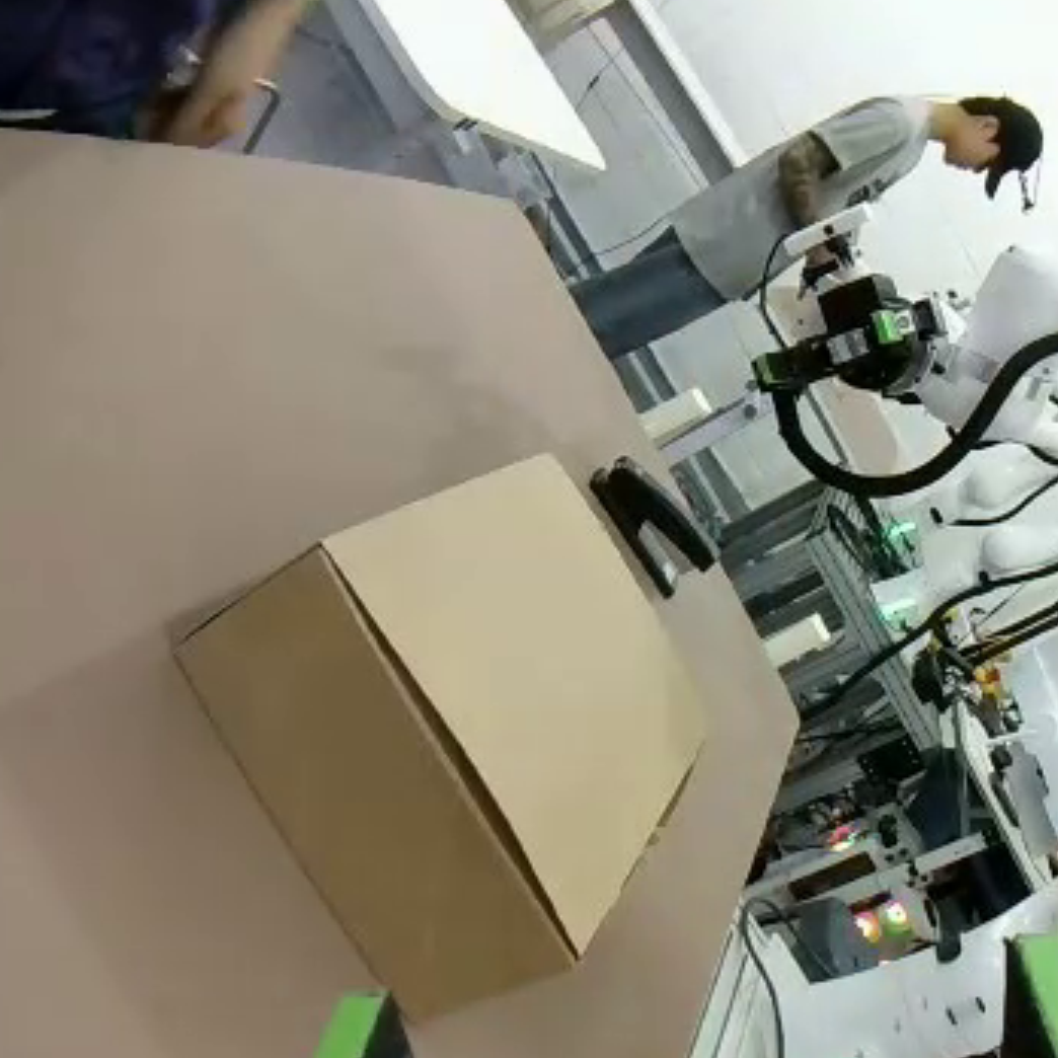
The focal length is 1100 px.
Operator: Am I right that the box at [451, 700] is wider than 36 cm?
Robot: Nope
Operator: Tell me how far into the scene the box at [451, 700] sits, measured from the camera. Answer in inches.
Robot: About 15.4 in.
